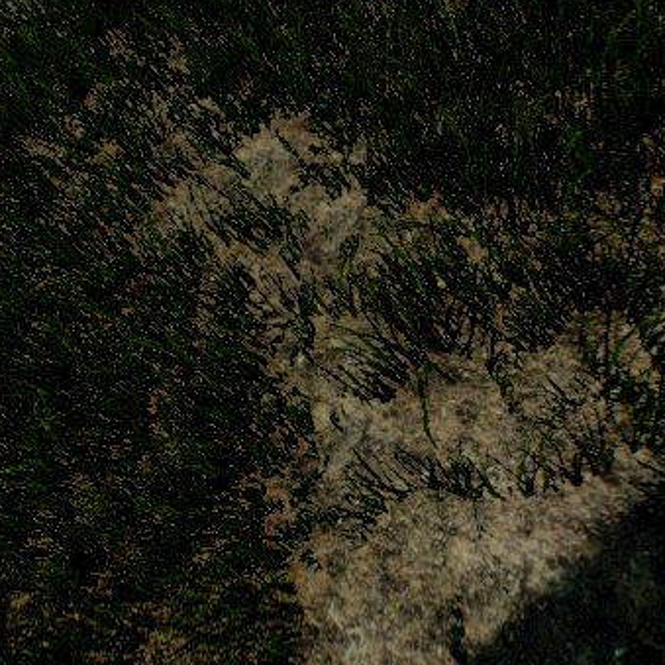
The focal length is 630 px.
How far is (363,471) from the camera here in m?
3.41

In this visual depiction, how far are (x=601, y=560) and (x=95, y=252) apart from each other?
12.7 ft

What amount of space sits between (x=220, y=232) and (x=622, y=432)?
103 inches

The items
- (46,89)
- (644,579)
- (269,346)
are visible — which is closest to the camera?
(644,579)

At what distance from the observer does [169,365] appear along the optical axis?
12.9 feet

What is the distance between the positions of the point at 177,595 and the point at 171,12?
473 cm

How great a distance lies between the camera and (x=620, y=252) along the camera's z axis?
3.14m

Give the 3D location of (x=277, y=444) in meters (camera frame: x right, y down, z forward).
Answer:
(-0.33, 0.63, 3.66)

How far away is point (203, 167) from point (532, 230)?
103 inches

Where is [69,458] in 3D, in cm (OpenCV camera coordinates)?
(-175, 82, 407)

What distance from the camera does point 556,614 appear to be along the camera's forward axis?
9.41 feet

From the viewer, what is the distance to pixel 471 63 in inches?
148

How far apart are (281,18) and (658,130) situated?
123 inches

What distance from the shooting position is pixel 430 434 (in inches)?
129

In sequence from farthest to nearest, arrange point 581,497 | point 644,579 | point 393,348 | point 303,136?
point 303,136
point 393,348
point 581,497
point 644,579

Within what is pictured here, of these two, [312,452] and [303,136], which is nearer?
[312,452]

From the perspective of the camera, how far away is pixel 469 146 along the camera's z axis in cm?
345

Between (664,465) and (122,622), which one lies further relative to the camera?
(122,622)

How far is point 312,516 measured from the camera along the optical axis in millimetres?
3311

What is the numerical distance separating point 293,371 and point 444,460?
1.02 m

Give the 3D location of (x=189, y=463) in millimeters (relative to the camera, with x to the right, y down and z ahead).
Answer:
(-774, 688, 3351)

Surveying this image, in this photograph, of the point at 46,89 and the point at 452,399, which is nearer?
the point at 452,399

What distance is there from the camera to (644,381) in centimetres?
285
